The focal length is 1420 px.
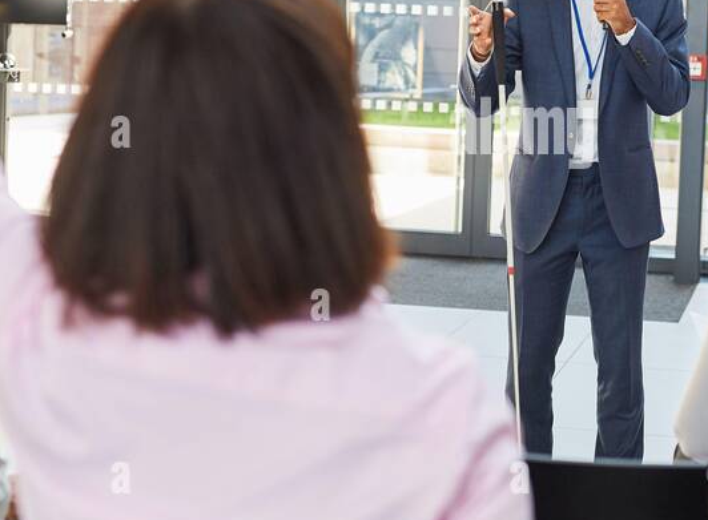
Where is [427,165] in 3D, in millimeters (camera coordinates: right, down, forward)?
(416, -532, 7955)

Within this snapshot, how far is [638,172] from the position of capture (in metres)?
3.42

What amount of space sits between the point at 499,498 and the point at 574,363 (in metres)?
4.68

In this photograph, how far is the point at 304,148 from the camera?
1.03 m

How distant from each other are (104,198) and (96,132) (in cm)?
5

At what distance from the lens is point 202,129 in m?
1.02

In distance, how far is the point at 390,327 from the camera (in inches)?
41.5

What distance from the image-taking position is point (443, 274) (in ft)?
24.3

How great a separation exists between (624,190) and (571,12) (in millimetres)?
493

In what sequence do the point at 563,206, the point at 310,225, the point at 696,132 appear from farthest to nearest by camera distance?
the point at 696,132
the point at 563,206
the point at 310,225

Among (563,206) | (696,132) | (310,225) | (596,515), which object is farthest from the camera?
(696,132)

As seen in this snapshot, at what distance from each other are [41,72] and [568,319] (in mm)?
3918

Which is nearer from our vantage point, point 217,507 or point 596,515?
point 217,507

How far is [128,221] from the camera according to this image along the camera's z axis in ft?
3.43

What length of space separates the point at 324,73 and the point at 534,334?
2.52m

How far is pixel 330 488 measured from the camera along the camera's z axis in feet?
3.36

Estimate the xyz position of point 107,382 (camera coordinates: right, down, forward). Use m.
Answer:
(-0.18, 0.09, 1.06)

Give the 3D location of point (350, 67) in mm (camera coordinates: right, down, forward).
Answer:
(-2, -148, 1084)

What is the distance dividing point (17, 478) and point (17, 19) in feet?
18.3

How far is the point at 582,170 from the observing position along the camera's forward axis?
3440 millimetres

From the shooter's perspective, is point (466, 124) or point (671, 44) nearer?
point (671, 44)

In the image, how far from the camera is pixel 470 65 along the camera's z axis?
11.7 feet

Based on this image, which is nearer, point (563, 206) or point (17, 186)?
point (563, 206)
